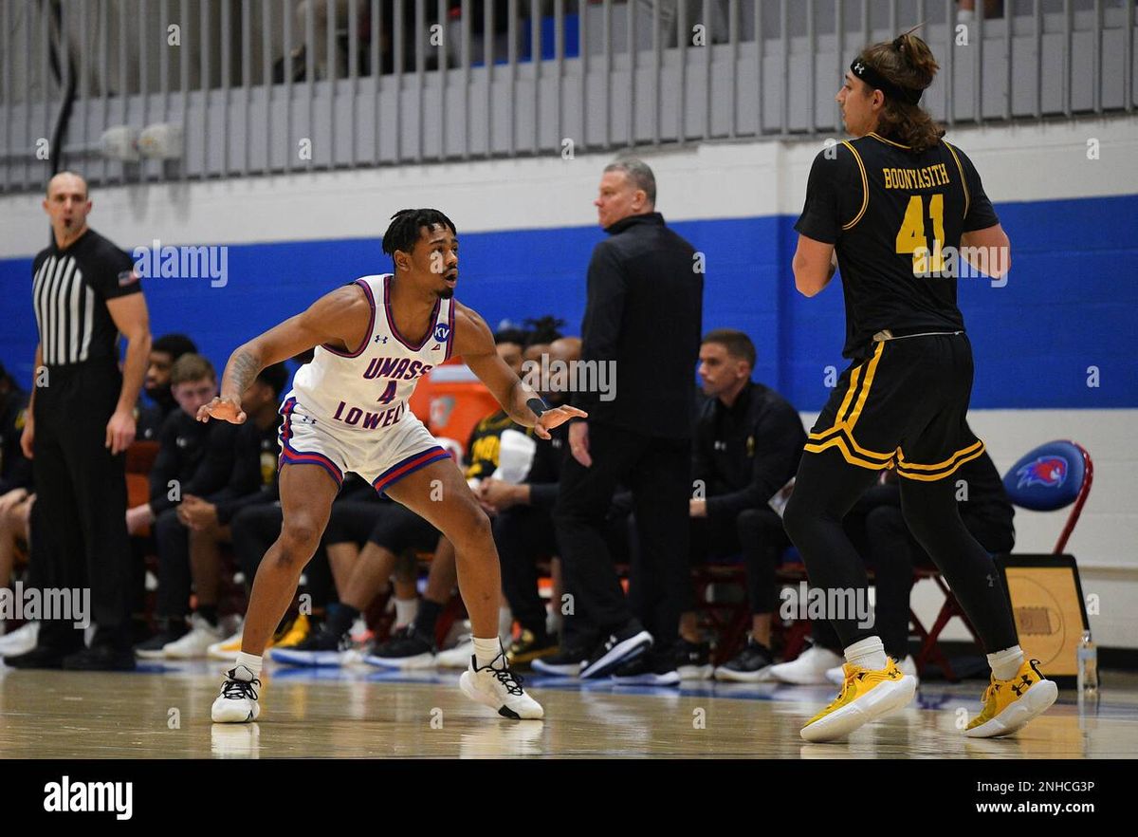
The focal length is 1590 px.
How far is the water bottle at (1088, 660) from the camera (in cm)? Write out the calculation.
Endpoints: (1086, 630), (1089, 698)
True size: about 27.2 cm
Size in the image = sqrt((1089 - 1086)^2 + (698 - 630)^2) = 68 px
Distance = focal length * true size / size in the image = 1590 * 27.2 / 68 = 636.0 cm
